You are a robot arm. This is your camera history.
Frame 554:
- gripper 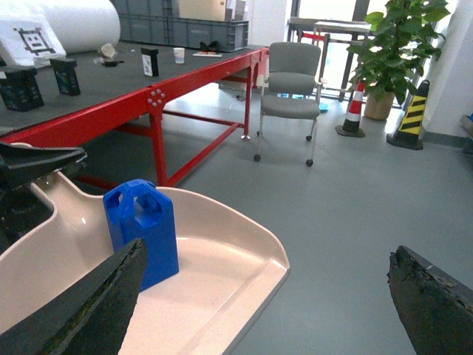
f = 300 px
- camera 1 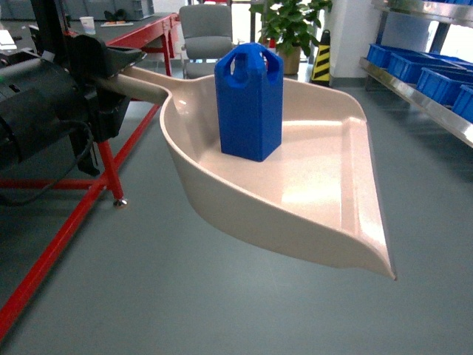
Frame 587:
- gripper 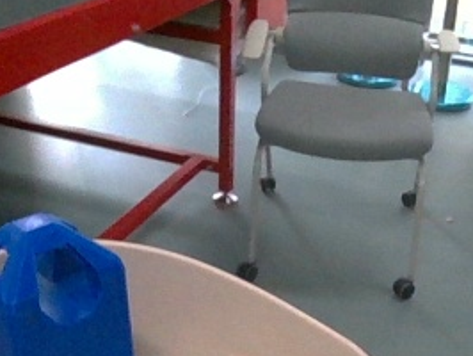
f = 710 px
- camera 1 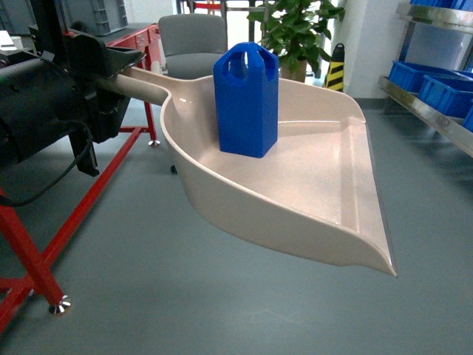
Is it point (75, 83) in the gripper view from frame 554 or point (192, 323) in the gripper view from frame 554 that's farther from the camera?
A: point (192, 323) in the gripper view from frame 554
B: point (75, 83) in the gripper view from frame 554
B: point (75, 83) in the gripper view from frame 554
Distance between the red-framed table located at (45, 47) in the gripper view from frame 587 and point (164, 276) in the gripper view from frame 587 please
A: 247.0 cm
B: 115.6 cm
B: 115.6 cm
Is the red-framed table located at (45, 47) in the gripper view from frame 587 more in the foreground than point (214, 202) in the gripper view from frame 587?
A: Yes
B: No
A: Yes
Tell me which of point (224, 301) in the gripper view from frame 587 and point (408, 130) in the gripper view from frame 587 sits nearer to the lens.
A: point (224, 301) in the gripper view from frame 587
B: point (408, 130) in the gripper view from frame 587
A: point (224, 301) in the gripper view from frame 587
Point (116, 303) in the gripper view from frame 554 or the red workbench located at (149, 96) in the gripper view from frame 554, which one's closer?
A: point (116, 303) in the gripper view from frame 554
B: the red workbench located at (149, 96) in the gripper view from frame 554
A: point (116, 303) in the gripper view from frame 554
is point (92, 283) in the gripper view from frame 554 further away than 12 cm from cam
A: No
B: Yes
A: No
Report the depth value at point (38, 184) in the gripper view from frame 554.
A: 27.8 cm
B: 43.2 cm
A: 27.8 cm
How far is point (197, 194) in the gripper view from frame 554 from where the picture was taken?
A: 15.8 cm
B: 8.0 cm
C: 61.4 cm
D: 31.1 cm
D: 31.1 cm
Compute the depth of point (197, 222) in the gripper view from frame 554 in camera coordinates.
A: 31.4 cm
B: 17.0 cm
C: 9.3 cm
A: 31.4 cm
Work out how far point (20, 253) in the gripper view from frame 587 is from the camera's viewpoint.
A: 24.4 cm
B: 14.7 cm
A: 24.4 cm
